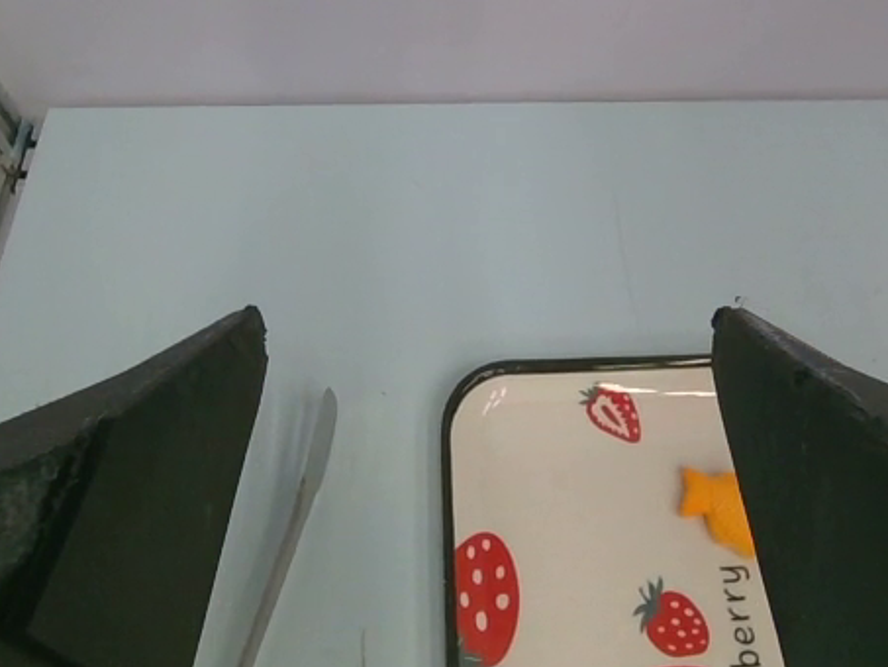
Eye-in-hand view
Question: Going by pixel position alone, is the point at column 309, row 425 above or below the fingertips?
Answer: Below.

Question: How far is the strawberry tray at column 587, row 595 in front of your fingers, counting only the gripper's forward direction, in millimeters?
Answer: 34 mm.

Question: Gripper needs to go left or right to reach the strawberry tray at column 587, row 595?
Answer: Right.

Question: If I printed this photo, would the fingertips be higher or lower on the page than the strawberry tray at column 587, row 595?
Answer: Higher.

